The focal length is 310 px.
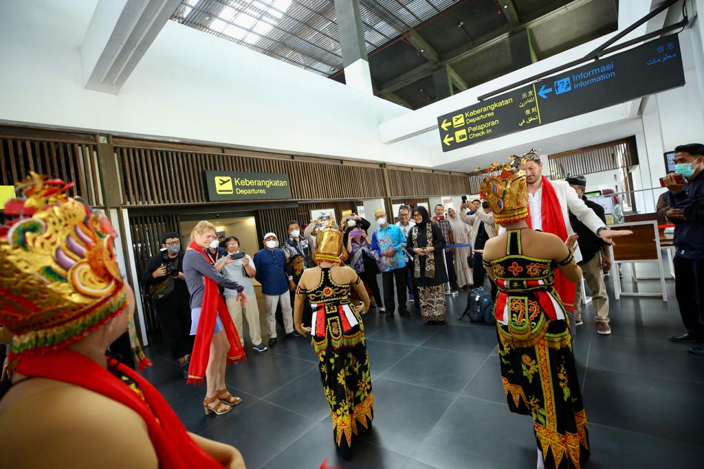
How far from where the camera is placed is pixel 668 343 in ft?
9.19

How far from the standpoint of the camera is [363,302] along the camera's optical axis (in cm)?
238

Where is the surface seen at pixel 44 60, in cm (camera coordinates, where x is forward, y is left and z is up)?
(373, 373, 212)

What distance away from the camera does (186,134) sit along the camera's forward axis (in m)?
4.94

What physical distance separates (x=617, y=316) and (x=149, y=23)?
6093 millimetres

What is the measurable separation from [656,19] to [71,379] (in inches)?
257

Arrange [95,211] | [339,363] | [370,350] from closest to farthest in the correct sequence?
[95,211]
[339,363]
[370,350]

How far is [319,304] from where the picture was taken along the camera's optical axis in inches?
82.3

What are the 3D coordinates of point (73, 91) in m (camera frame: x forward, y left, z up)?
(3.95, 3.57, 1.84)

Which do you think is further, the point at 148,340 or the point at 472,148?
the point at 472,148

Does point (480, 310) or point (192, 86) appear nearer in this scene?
point (480, 310)

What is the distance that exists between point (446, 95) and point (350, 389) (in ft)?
39.0

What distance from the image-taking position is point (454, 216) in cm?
625

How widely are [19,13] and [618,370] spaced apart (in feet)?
23.6

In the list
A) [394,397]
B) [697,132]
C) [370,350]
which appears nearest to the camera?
[394,397]

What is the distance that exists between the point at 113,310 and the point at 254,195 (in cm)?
542

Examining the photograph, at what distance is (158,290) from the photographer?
142 inches

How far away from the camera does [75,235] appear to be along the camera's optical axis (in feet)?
2.22

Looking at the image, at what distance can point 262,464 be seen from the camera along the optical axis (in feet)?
6.54

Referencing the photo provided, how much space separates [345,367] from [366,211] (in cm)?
709

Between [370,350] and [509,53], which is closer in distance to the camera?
[370,350]

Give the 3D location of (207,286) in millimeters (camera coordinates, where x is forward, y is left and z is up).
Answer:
(2666, 1255, -453)

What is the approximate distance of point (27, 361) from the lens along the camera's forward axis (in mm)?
608
